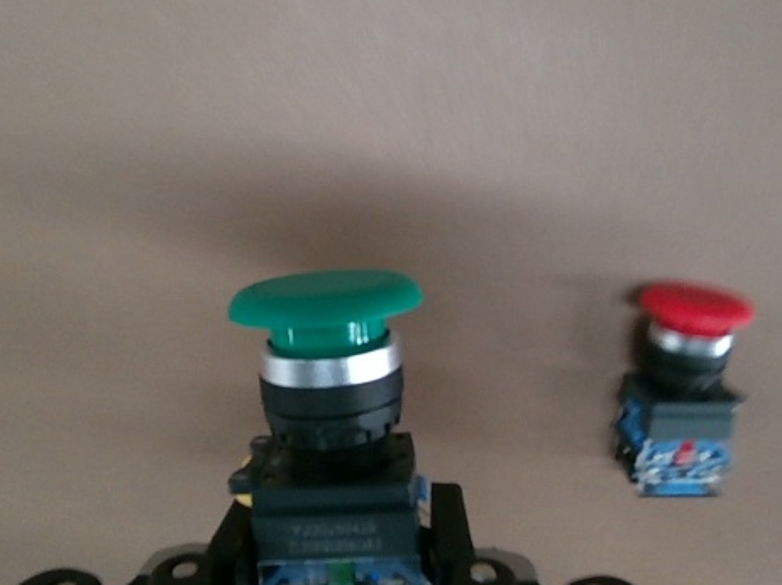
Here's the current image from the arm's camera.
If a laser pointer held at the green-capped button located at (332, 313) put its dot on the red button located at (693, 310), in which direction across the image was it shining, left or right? right
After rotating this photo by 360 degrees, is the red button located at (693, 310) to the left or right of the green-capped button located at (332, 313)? right
